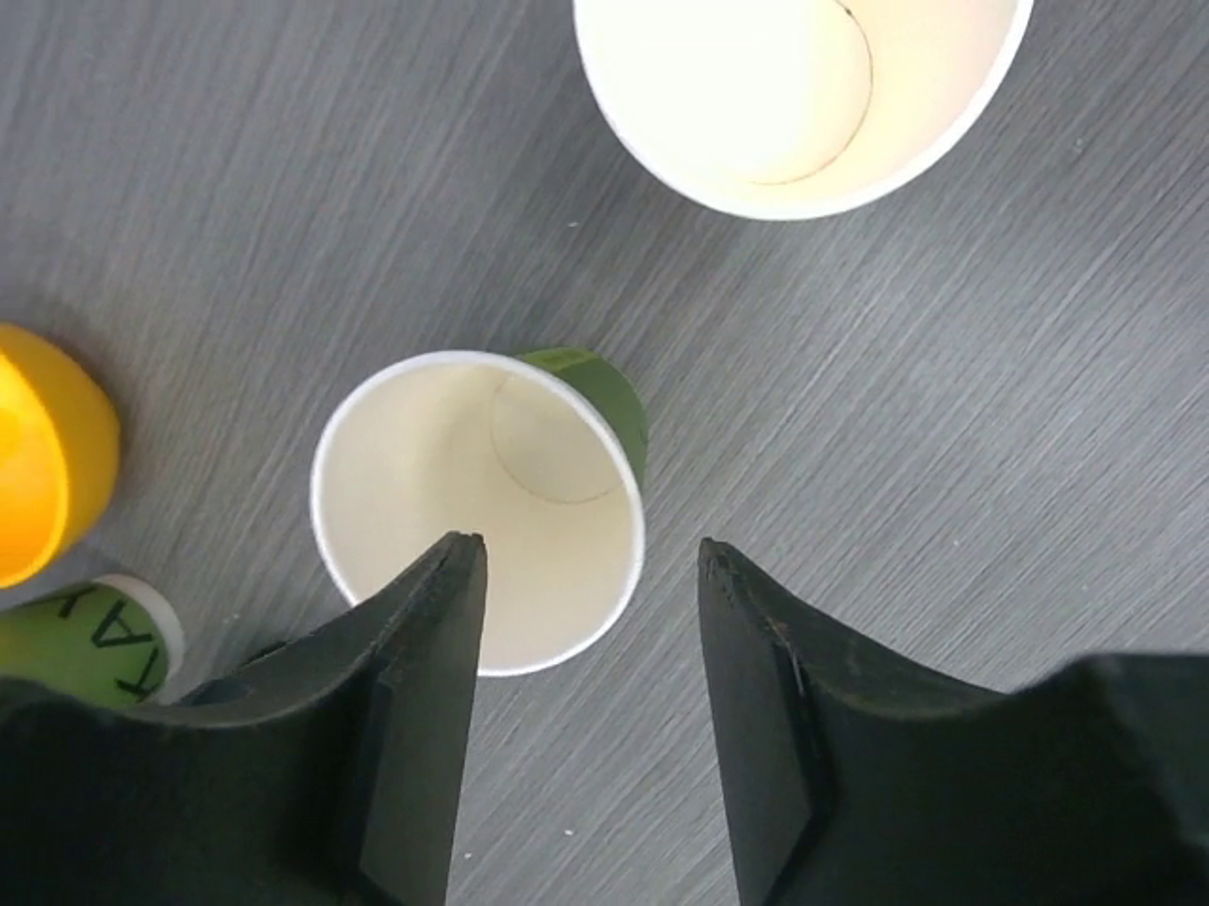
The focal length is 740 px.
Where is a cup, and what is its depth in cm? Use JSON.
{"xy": [769, 108], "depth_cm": 24.5}
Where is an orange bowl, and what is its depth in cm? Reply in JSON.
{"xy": [57, 416], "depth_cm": 27.3}
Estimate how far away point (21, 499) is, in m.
0.317
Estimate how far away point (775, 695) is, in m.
0.084
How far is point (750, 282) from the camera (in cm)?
26.5
